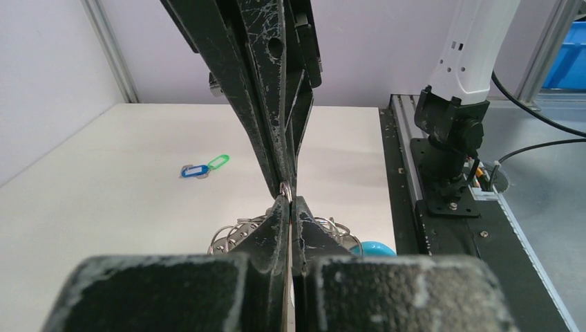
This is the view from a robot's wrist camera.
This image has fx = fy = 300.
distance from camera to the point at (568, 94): 705 mm
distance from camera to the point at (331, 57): 712 mm
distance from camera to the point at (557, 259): 362 mm
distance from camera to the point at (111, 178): 548 mm
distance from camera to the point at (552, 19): 600 mm
